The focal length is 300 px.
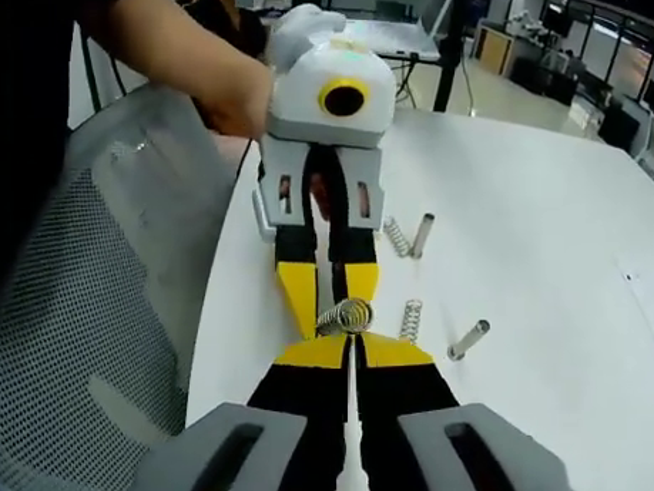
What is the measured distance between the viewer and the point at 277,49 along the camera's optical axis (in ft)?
0.493

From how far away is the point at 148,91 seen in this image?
0.252 m

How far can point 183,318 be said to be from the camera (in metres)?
0.274

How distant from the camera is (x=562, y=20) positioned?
2560 millimetres

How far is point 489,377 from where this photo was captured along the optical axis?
0.231 metres

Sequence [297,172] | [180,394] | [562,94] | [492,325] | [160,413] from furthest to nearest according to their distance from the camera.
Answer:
[562,94] → [492,325] → [180,394] → [160,413] → [297,172]

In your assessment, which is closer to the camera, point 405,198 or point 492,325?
point 492,325

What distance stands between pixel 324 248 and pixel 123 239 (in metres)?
0.207

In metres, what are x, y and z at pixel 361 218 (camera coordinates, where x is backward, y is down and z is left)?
(-0.181, -0.016, -0.021)

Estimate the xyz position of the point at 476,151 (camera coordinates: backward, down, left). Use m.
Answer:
(-0.502, -0.172, -0.284)

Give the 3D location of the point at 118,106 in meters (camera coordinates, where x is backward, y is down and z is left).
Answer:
(-0.220, -0.127, 0.207)

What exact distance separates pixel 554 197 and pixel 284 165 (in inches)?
19.63

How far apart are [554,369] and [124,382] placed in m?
0.397

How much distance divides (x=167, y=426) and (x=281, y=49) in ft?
1.014

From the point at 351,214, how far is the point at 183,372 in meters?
0.221

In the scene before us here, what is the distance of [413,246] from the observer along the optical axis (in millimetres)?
318

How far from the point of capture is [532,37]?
319.7 cm

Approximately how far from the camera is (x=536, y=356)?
23.9 centimetres

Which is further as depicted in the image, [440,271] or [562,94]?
[562,94]

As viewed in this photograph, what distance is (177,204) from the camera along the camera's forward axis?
29.6 centimetres

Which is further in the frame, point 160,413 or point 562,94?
point 562,94

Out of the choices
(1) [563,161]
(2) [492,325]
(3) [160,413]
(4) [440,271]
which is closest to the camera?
(3) [160,413]

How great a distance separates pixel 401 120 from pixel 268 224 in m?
0.493
